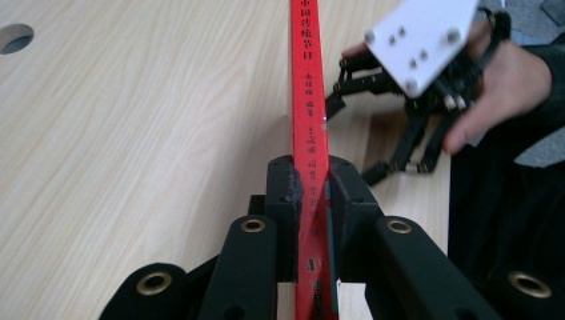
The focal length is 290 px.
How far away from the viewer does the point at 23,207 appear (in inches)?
10.20

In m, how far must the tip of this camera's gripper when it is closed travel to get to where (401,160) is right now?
0.15

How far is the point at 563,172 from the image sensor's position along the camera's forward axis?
354 millimetres

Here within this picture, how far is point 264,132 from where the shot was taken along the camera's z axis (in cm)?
29.7

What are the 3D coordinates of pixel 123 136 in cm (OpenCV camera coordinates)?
(-16.1, -2.4, 29.1)

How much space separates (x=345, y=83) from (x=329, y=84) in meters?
0.07

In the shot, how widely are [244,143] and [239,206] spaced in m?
0.07

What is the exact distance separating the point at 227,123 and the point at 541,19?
5.242ft

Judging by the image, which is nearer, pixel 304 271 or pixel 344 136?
pixel 304 271

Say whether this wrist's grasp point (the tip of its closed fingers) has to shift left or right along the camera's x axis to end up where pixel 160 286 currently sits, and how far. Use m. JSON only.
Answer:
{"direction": "left", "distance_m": 0.033}

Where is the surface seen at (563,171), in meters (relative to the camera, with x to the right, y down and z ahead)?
(0.352, 0.014, 0.361)

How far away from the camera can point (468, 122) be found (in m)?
0.21

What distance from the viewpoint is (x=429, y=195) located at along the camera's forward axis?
0.888ft

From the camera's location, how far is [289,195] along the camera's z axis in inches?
3.17

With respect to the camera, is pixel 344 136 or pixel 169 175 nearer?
pixel 169 175

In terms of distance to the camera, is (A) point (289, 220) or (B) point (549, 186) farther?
(B) point (549, 186)

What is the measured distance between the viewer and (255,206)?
9.1cm

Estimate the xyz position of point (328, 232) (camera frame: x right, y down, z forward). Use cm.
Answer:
(1.4, 2.2, 8.8)

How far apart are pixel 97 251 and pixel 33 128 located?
0.504 feet

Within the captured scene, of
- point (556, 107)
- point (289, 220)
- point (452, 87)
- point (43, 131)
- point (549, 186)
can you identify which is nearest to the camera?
point (289, 220)

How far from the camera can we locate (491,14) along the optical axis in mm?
199

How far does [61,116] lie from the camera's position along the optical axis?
29.9 centimetres

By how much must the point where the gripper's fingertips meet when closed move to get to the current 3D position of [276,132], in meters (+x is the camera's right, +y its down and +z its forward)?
(-0.016, -0.036, 0.184)

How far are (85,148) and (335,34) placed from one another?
0.30 meters

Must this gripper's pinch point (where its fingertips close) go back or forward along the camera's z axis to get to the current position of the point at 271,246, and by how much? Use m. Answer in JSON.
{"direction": "back", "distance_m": 0.049}

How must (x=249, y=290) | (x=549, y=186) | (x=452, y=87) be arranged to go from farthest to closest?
(x=549, y=186) → (x=452, y=87) → (x=249, y=290)

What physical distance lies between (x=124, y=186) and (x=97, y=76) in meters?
0.14
